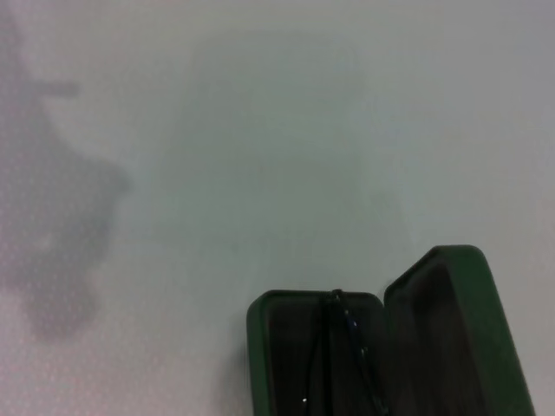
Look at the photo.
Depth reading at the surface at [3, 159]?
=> 233 mm
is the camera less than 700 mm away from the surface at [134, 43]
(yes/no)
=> yes
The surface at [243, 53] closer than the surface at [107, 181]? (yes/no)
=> no
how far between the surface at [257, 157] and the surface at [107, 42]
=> 99 mm
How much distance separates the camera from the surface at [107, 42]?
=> 280 mm
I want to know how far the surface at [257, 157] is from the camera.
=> 286 mm
